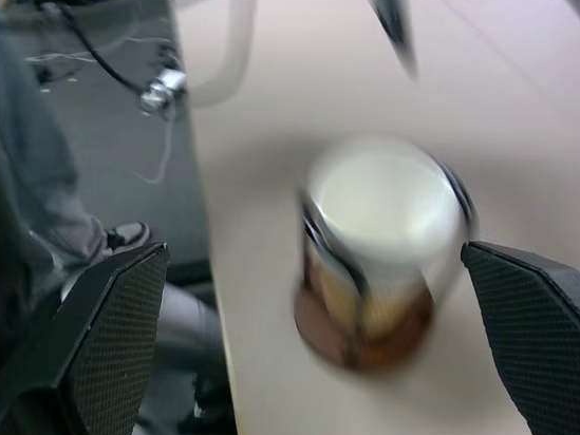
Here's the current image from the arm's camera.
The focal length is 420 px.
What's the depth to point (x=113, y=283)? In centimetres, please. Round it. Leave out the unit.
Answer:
7
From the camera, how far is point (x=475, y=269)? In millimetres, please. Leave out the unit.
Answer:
102
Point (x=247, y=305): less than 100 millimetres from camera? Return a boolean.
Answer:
false
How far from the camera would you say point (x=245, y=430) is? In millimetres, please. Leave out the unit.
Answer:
272
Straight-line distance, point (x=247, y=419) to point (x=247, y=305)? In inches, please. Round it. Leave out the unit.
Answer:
3
